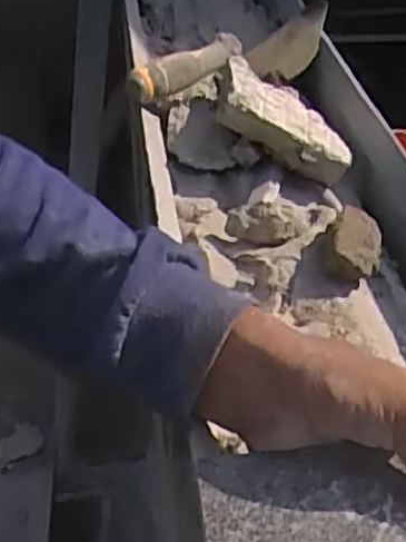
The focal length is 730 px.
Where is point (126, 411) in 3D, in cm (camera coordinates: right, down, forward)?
(-17.6, 32.3, 167.4)

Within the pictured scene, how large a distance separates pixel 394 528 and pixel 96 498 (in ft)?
3.416

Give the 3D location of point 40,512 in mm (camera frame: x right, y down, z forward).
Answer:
(-270, 401, 1200)

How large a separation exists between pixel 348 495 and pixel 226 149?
1.223 feet

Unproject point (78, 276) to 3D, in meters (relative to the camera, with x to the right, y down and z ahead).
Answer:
(-0.063, 0.003, 0.376)

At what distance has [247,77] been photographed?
0.680 meters

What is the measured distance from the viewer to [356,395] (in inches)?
12.49

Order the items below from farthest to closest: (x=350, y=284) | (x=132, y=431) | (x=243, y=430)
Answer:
1. (x=132, y=431)
2. (x=350, y=284)
3. (x=243, y=430)

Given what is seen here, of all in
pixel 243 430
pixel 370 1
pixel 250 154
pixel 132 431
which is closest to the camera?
pixel 243 430

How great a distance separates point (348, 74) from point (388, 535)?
54.2 centimetres

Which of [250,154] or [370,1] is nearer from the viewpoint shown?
[250,154]

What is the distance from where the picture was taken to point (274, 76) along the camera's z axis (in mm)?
748

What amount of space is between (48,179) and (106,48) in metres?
0.920

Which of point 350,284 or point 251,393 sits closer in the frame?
point 251,393

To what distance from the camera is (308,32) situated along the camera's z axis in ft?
2.647

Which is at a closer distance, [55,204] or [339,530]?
[339,530]

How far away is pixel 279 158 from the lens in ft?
2.044

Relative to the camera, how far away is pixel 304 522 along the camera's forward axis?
0.315 meters

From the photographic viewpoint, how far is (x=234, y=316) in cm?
33.9

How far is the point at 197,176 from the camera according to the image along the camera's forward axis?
649 millimetres

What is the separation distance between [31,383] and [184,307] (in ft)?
5.077

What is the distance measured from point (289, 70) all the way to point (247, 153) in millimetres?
155

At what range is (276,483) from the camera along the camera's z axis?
1.088 feet
